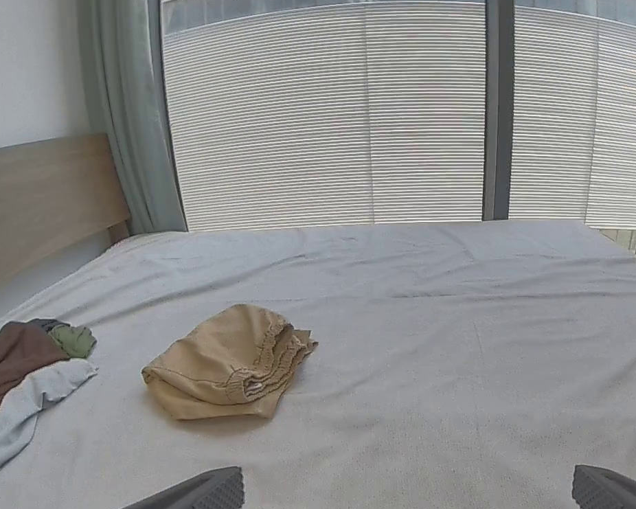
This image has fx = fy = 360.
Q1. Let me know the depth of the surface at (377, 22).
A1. 1.29 m

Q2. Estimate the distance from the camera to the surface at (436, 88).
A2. 1.32 m

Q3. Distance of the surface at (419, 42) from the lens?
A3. 1.28 m

